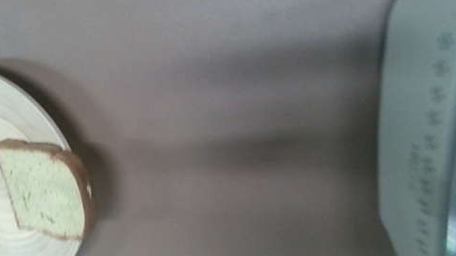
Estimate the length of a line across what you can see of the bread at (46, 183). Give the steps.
True size ≈ 11.5 cm
Edges: (34, 143), (64, 239)
Apparent size = √((64 − 34)² + (239 − 143)²) = 101 px
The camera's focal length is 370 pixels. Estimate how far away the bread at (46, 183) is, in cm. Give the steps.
Distance = focal length × true size / apparent size = 370 × 11.5 / 101 = 42.1 cm
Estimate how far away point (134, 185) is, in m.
0.438
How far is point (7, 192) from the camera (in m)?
0.487
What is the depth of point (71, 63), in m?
0.409
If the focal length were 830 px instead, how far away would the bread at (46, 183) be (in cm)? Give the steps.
Distance = focal length × true size / apparent size = 830 × 11.5 / 101 = 94.5 cm
